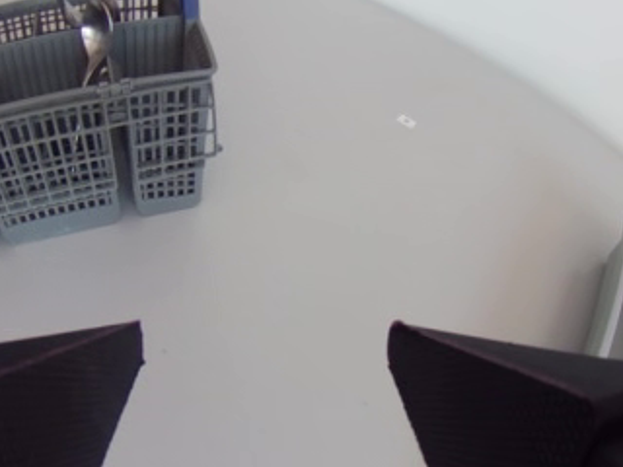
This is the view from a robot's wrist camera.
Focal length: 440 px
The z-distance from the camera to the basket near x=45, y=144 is 22.6 centimeters.
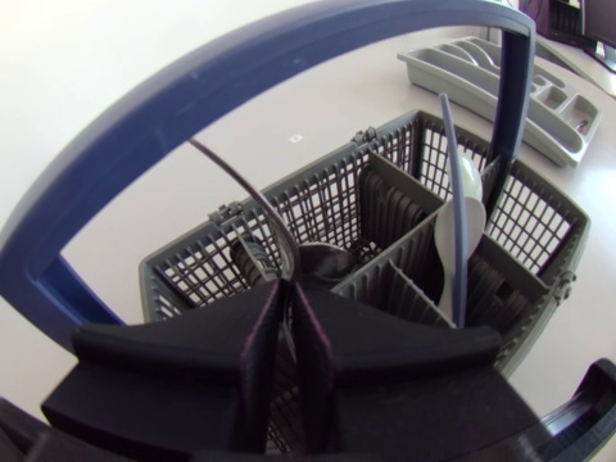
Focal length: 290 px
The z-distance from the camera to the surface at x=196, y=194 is 35.8 centimeters.
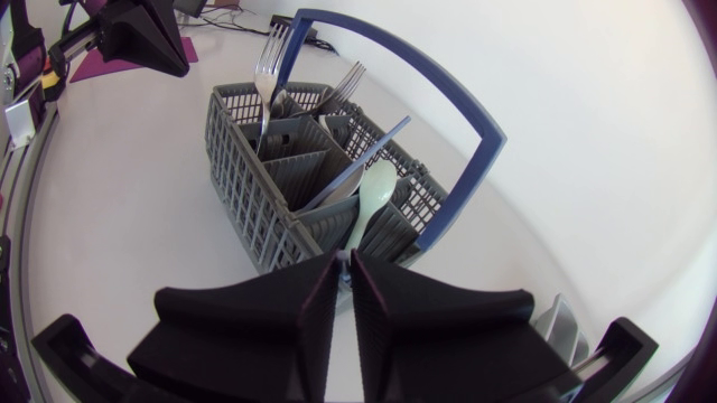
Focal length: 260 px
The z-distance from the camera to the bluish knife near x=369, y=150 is 17.8 centimeters.
